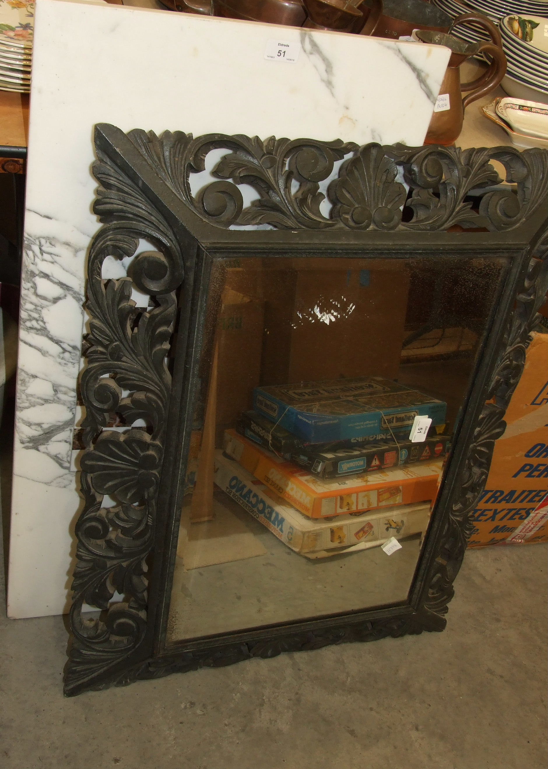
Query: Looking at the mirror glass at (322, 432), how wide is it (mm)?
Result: Roughly 405 mm.
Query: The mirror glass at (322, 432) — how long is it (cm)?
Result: Roughly 63.1 cm.
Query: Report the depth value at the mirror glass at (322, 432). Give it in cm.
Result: Roughly 147.4 cm.
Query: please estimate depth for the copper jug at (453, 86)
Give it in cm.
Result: Roughly 142.4 cm.
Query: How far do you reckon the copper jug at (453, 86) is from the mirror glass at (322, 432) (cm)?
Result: Roughly 55.3 cm.
